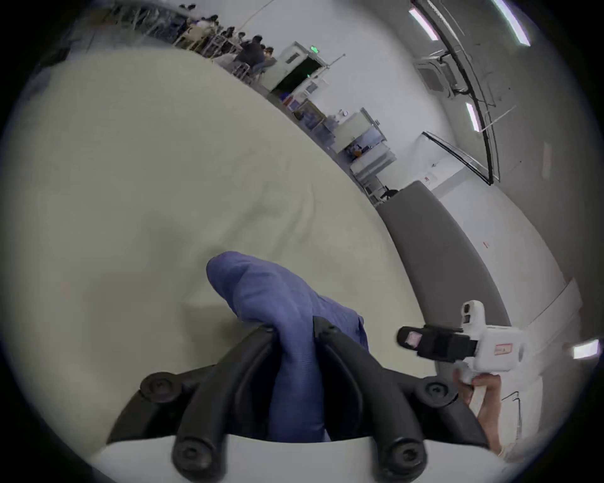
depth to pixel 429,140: 595.9 cm
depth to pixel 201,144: 26.3 cm
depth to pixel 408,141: 617.3 cm
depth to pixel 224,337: 15.0 cm
